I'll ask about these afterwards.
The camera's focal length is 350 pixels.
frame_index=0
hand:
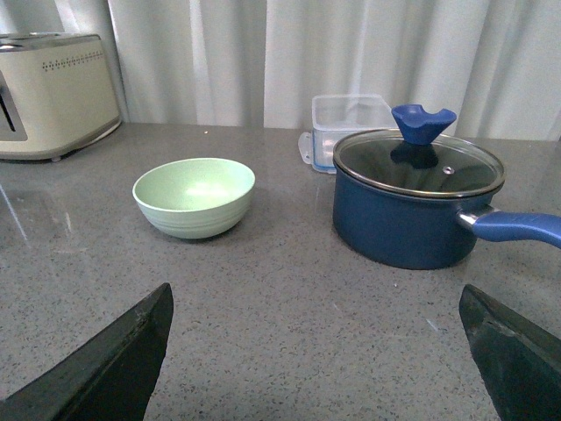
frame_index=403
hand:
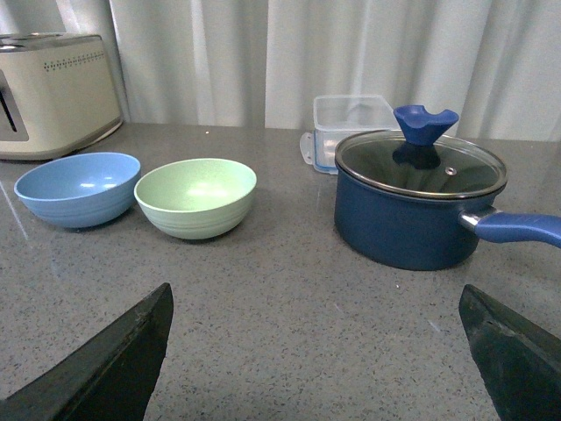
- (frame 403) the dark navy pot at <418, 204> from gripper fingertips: 9 inches
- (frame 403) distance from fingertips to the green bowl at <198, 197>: 14 inches
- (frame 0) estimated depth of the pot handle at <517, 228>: 10 inches
